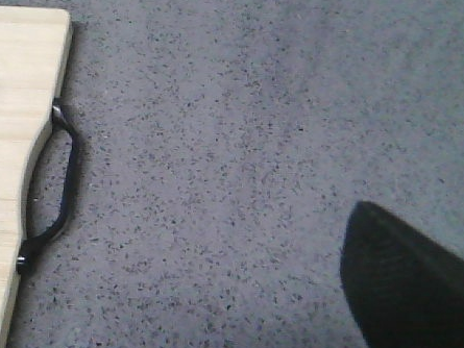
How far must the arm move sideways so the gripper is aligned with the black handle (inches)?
2.8 in to the left
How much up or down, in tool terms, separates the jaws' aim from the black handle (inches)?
3.9 in down
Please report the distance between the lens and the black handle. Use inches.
10.8 in
